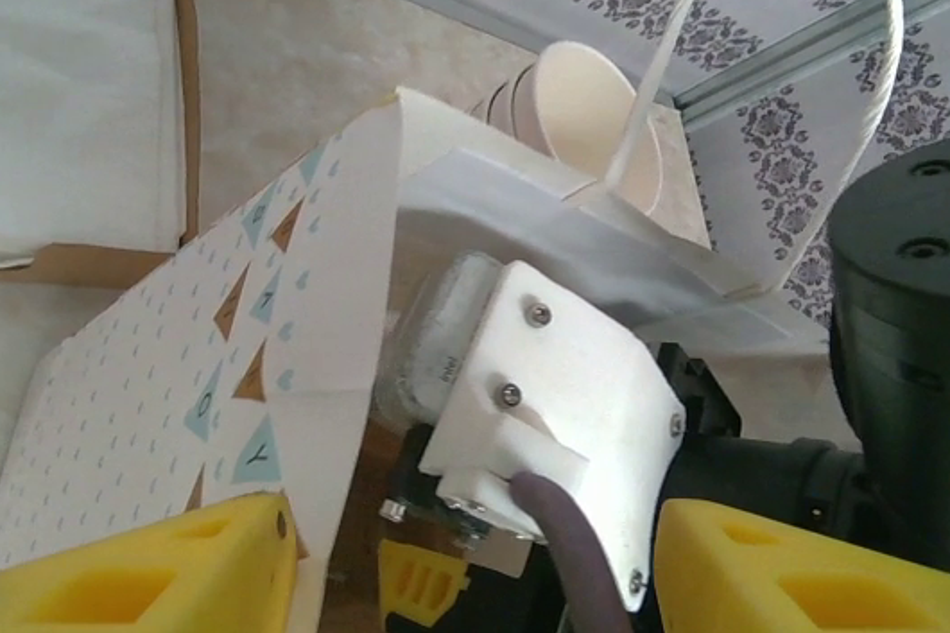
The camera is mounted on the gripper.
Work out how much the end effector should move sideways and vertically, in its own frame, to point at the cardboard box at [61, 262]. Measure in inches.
left: 7.0, then down: 2.2
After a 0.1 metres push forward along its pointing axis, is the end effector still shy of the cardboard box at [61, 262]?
yep
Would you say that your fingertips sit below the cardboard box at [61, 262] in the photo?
yep
